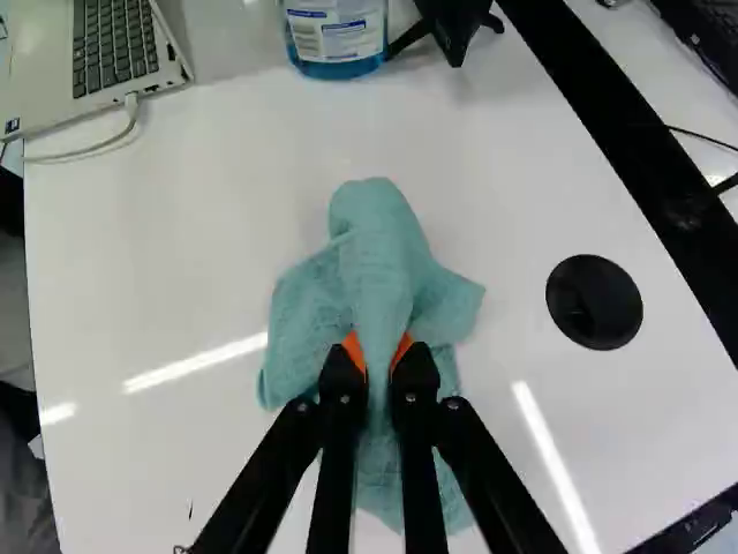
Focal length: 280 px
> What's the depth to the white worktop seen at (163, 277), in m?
0.251
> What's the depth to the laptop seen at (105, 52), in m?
0.301
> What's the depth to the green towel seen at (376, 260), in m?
0.165
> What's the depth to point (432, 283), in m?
0.191
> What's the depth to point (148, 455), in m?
0.213
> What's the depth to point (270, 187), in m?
0.279
